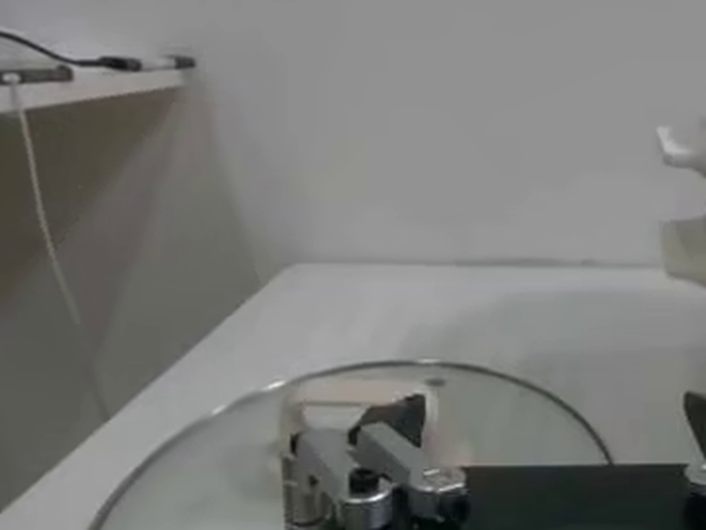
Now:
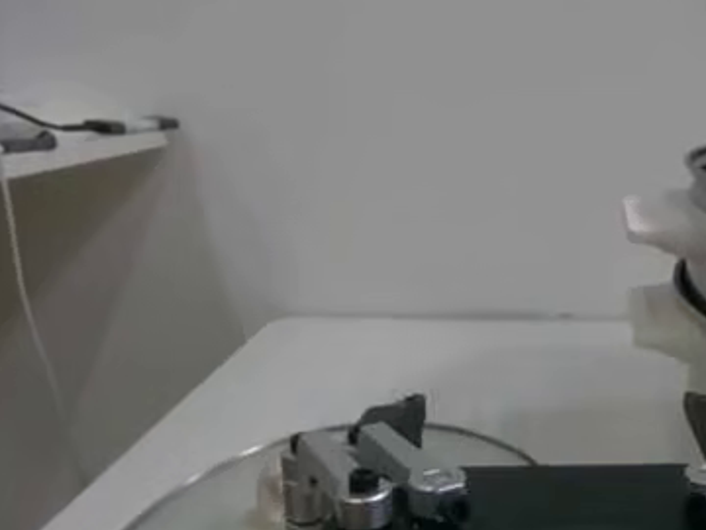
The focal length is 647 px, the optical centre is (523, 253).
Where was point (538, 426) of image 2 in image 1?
[560, 368]
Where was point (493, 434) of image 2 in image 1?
[515, 374]
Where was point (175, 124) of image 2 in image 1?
[191, 63]
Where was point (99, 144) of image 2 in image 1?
[115, 79]
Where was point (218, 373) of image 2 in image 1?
[238, 314]
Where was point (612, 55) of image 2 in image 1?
out of view
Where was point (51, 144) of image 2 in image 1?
[68, 76]
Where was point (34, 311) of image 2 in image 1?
[55, 253]
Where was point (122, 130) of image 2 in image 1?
[138, 67]
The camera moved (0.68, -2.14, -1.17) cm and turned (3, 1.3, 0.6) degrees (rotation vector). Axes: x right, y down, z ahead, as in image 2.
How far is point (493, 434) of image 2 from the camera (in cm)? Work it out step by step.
Match in image 1: (515, 374)
Lens distortion: small
Without the rotation = (515, 374) rotated by (-3, -1.3, -0.6) degrees = (502, 410)
Parallax in y = 410 - 434 = -24 px
Pixels from centre = 410 - 253 = 157 px
Depth = (focal length * move down - pixels from centre * move ahead) / parallax = (647 * (-2.14) - 157 * (-1.17)) / (-24) = (-1384.58 - (-183.69)) / (-24) = -1200.89 / (-24) = 50.0 cm
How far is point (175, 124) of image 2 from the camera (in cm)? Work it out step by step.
Match in image 1: (191, 63)
Lens distortion: small
Without the rotation = (191, 63) rotated by (-3, -1.3, -0.6) degrees = (175, 101)
Parallax in y = 101 - 124 = -23 px
Pixels from centre = 101 - 253 = -152 px
Depth = (focal length * move down - pixels from centre * move ahead) / parallax = (647 * (-2.14) - (-152) * (-1.17)) / (-23) = (-1384.58 - 177.84) / (-23) = -1562.42 / (-23) = 67.9 cm
